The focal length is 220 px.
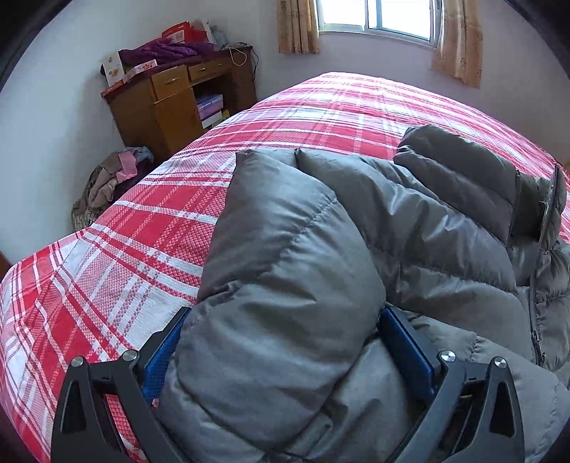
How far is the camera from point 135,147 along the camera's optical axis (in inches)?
42.02

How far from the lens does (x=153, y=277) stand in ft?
0.401

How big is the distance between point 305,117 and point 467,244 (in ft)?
0.902

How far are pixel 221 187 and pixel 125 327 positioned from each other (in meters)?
0.132

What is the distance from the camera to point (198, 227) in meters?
0.148

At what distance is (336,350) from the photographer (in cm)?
6.8

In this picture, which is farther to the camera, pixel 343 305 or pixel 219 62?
pixel 219 62

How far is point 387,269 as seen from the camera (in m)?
0.101

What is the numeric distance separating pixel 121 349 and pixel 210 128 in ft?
5.483

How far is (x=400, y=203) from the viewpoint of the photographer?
10.2cm

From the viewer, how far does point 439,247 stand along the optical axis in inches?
3.61

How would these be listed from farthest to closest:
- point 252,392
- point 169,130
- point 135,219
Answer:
point 169,130 > point 135,219 > point 252,392

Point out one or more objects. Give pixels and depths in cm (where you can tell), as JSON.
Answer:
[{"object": "large grey puffer jacket", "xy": [374, 249]}, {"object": "wooden desk", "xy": [177, 99], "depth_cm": 97.0}]

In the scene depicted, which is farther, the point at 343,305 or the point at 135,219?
the point at 135,219

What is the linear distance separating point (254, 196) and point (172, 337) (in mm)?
72

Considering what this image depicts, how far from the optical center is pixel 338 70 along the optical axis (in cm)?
129.5

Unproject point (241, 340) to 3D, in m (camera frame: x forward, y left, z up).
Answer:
(0.064, 0.015, -0.030)

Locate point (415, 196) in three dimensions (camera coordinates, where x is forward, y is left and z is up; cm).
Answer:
(10.4, -7.1, 2.7)
